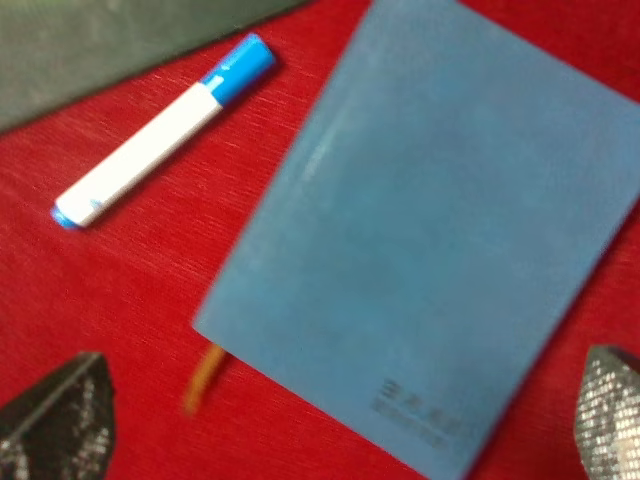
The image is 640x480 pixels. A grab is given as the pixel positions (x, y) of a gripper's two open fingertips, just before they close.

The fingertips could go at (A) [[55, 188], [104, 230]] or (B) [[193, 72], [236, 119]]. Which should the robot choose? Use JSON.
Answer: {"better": "B", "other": "off_balance"}

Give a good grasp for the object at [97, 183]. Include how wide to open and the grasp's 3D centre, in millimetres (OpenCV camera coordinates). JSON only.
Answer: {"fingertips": [[142, 108], [190, 165]], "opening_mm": 39, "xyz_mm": [-83, -55, 328]}

